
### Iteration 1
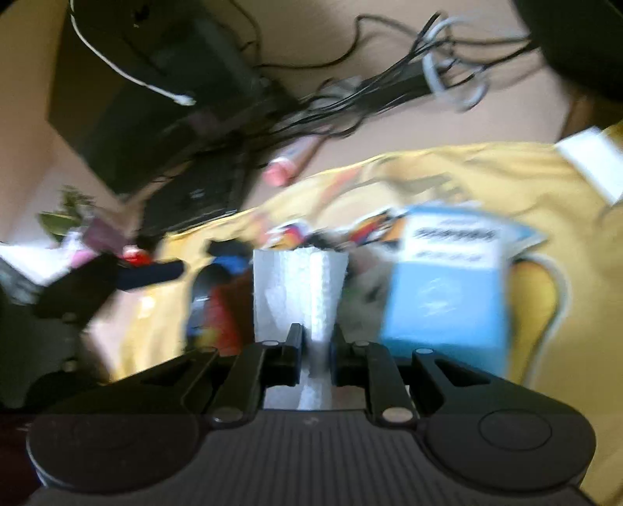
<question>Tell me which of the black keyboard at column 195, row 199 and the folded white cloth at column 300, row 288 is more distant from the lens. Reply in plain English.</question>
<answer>The black keyboard lies farther out.</answer>
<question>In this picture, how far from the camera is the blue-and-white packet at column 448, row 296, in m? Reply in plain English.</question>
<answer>Its depth is about 0.126 meters.</answer>
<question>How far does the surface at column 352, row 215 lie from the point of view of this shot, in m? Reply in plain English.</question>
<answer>0.262 meters.</answer>

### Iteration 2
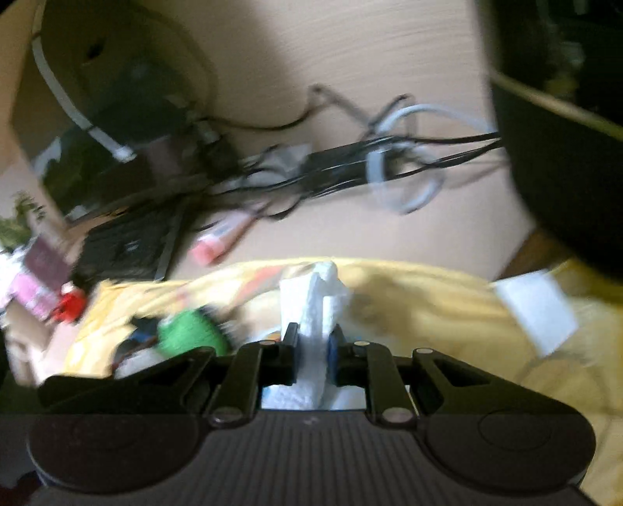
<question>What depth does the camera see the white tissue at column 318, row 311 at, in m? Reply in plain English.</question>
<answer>Close to 0.129 meters.</answer>
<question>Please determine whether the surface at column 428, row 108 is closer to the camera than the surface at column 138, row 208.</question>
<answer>yes</answer>
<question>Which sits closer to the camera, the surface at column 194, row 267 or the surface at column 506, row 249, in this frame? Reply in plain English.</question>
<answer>Pretty sure it's the surface at column 506, row 249.</answer>
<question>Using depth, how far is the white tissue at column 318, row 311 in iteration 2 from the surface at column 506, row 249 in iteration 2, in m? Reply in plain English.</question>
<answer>I'd say 0.181 meters.</answer>
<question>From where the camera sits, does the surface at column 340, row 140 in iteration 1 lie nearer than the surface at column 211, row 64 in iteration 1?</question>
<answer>no</answer>
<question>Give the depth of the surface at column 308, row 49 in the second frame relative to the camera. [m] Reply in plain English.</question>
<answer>The depth is 0.287 meters.</answer>
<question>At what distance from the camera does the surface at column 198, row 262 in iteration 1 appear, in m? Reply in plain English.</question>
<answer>Around 0.385 meters.</answer>
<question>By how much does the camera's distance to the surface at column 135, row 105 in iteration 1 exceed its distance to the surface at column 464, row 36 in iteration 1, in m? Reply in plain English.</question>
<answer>The surface at column 135, row 105 in iteration 1 is 0.127 meters farther back.</answer>
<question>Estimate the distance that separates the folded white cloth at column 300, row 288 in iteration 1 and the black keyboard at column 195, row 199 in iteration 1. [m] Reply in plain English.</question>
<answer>I'd say 0.397 meters.</answer>
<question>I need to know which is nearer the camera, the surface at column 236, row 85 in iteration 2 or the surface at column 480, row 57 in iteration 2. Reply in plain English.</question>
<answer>The closer one is the surface at column 480, row 57 in iteration 2.</answer>
